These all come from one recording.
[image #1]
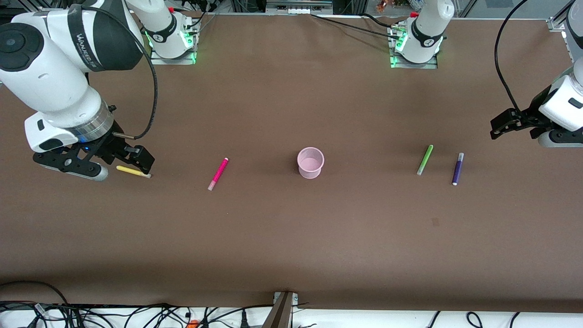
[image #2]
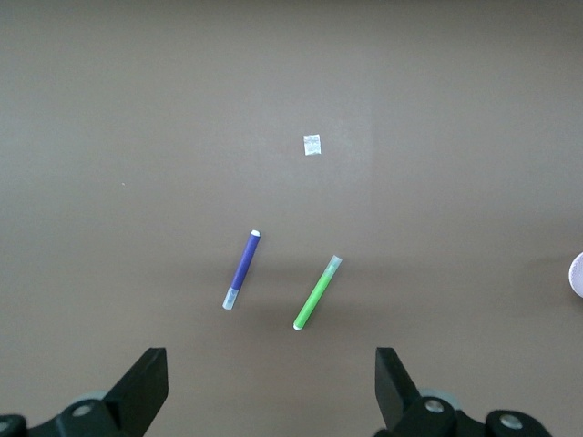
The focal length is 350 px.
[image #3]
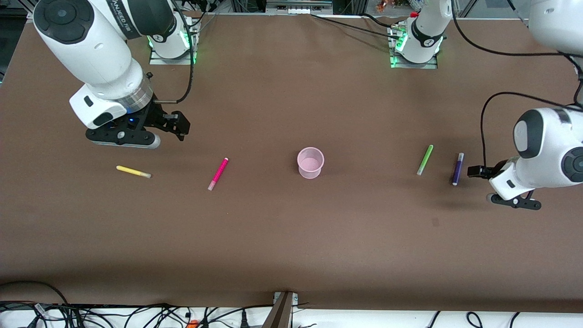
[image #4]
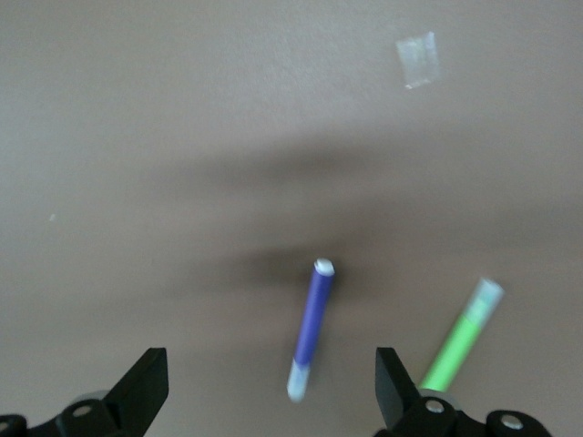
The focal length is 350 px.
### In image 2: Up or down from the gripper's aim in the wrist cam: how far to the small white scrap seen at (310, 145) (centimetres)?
Up by 14.6 centimeters

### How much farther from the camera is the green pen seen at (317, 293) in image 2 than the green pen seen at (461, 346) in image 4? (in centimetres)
25.4 centimeters

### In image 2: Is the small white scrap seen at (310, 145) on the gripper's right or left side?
Right

